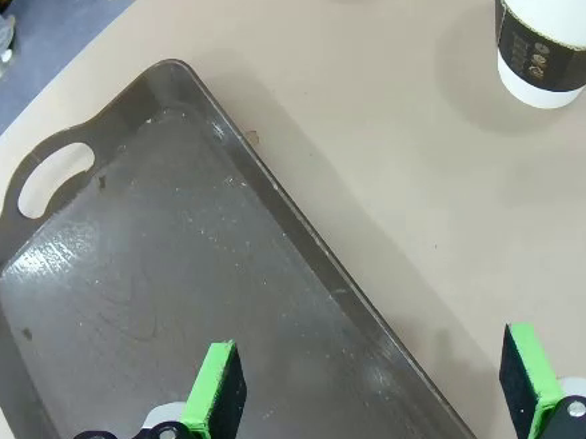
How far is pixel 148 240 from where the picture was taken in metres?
0.334

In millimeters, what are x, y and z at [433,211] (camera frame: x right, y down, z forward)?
(84, -4, 281)

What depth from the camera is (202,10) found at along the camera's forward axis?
1.175 feet

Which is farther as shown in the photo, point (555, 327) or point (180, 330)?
point (180, 330)

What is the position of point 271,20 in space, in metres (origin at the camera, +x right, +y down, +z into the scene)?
(-0.016, -0.147, 0.337)

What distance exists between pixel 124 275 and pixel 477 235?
0.240 meters

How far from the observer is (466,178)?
0.912ft

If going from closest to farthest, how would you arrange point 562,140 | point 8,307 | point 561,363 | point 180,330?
point 561,363 → point 562,140 → point 180,330 → point 8,307

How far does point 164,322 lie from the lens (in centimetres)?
31.9

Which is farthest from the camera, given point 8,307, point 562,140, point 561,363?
point 8,307

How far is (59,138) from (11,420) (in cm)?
22.8

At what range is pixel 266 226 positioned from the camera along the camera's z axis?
0.311m

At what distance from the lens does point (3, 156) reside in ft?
1.317

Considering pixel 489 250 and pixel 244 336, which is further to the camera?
pixel 244 336

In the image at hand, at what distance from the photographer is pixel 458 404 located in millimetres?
256

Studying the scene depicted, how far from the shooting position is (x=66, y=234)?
35.8cm

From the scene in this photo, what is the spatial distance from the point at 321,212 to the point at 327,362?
92 mm

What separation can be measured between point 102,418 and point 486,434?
0.864 ft

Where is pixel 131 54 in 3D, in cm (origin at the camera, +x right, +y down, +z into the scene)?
(-13.5, -13.7, 37.2)

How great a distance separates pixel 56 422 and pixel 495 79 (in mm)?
409

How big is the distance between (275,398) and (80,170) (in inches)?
9.08

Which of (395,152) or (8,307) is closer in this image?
(395,152)

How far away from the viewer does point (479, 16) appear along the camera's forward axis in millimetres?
291
